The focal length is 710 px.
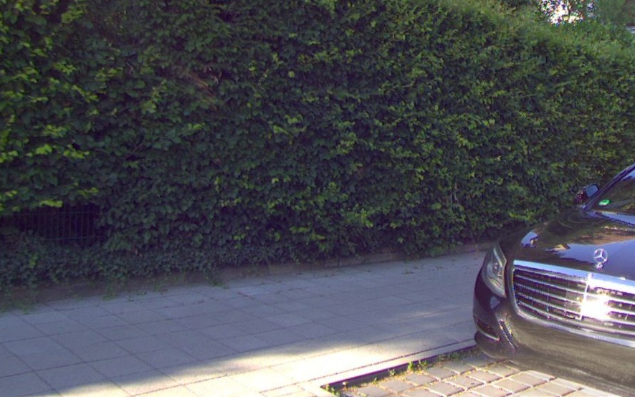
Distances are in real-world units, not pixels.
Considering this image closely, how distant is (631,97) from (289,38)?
700 centimetres

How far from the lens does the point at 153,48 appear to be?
18.9 feet

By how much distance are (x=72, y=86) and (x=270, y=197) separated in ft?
6.90

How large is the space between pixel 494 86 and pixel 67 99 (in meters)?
5.21

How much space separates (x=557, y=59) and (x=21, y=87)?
730 centimetres

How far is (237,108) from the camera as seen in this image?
6.33m

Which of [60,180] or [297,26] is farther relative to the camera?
[297,26]

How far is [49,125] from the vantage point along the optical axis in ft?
17.2

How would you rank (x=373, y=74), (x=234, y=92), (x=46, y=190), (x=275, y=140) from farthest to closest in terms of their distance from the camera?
(x=373, y=74) > (x=275, y=140) > (x=234, y=92) > (x=46, y=190)

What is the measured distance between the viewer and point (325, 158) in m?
7.03

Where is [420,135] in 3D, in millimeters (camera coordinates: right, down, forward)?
(1142, -683, 7861)

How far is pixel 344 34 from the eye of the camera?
686 centimetres

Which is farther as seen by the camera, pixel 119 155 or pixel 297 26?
pixel 297 26

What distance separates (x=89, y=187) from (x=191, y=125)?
951 mm

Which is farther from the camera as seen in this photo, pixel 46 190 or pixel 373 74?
pixel 373 74

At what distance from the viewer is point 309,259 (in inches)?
289

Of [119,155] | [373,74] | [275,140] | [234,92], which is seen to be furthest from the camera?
[373,74]

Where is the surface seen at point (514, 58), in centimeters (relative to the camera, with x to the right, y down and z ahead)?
(249, -171, 890)

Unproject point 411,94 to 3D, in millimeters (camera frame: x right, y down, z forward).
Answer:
(995, -1064, 7540)

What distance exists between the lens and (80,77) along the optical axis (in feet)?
17.9

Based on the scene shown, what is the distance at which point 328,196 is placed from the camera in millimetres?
7116

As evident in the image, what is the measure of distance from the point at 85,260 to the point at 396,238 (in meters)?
3.67

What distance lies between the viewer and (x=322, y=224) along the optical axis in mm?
7231
